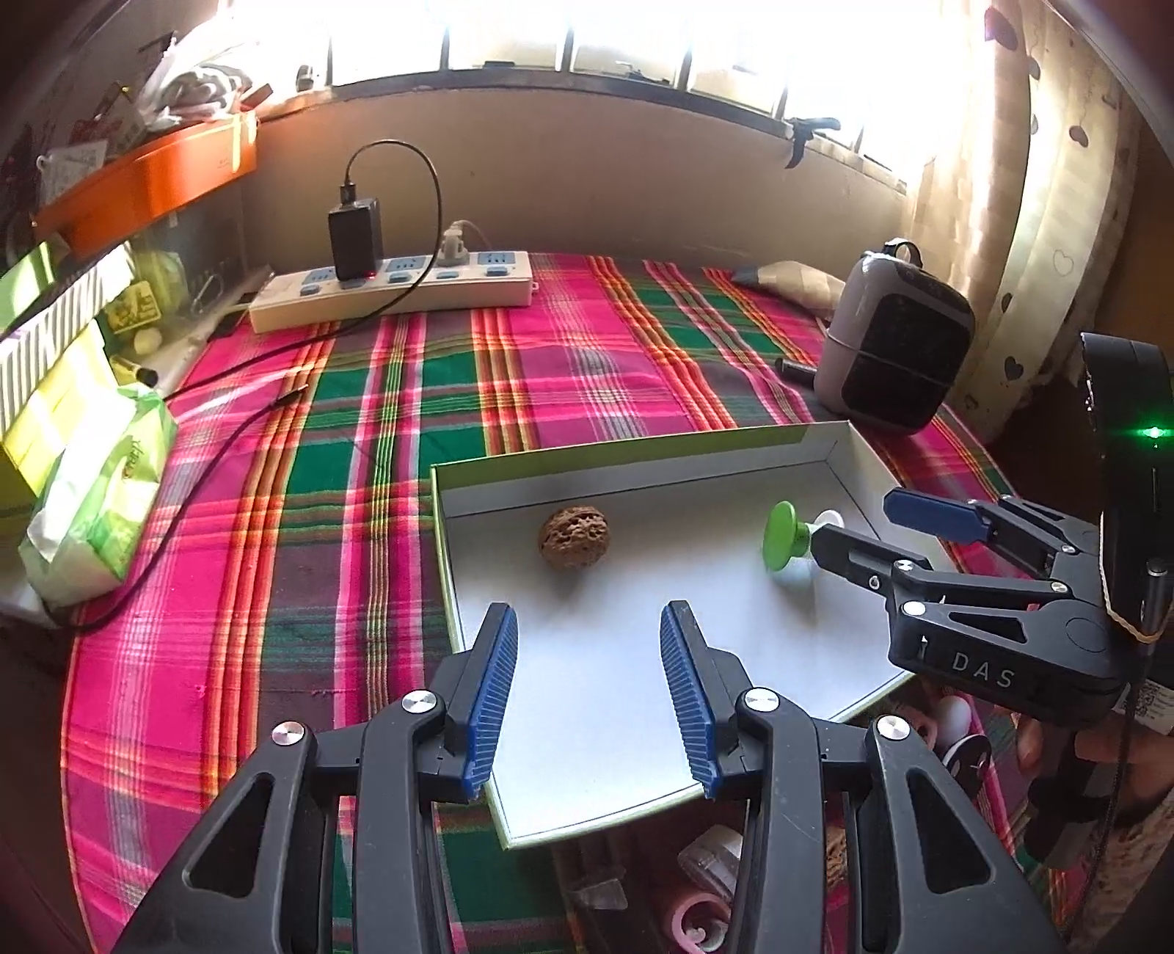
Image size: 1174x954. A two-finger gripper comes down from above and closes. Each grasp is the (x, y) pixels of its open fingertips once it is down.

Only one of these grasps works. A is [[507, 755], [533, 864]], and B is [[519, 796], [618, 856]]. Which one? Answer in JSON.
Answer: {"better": "A", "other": "finger_hits_object"}

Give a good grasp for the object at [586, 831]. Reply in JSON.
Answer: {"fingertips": [[577, 870], [586, 776]]}

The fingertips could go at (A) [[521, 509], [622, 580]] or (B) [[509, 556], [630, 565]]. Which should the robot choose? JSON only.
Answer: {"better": "B", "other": "blocked"}

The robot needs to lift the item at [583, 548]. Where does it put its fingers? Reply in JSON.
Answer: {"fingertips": [[502, 567], [636, 538]]}

